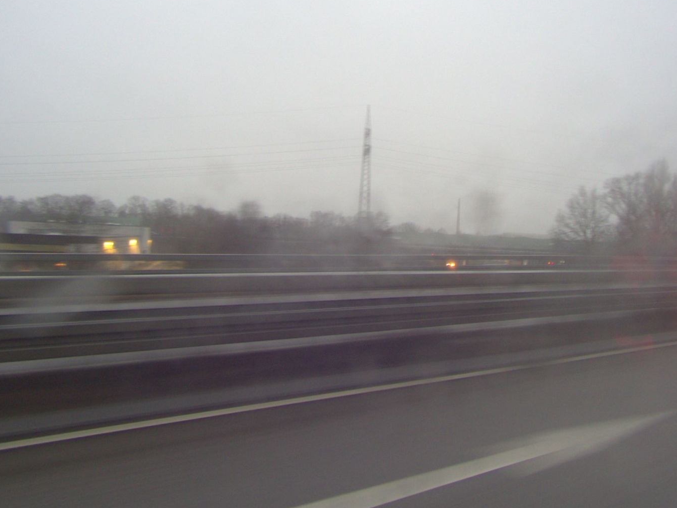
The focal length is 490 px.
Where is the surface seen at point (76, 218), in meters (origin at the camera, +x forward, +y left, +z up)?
(39.01, 20.89, 2.76)

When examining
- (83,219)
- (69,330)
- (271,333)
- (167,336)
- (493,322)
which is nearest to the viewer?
(69,330)

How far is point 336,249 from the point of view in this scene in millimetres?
17738

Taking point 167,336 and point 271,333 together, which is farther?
point 271,333

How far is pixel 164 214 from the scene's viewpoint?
184ft

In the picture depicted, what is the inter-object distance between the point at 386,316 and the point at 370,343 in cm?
40

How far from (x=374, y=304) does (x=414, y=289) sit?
95 centimetres

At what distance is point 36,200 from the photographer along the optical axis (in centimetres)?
3776

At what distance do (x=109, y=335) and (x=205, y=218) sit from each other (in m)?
44.8

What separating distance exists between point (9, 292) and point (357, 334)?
4356 mm

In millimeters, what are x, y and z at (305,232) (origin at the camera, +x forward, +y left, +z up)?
(56527, 3836, 2415)

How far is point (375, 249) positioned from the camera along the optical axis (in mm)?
18580

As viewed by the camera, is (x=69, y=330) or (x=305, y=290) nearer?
(x=69, y=330)

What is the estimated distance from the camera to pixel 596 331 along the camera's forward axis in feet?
27.6

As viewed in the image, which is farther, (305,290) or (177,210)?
(177,210)

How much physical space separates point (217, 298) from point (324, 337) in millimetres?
1522

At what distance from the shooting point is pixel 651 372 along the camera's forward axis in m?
6.26

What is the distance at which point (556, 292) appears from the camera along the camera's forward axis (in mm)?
9010

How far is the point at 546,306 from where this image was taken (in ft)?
27.4

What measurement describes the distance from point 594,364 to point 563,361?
369mm

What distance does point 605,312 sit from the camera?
33.4ft

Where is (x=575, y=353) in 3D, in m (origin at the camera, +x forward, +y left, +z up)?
(7.16, -3.39, -1.37)

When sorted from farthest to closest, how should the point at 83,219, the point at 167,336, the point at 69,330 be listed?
the point at 83,219 > the point at 167,336 > the point at 69,330
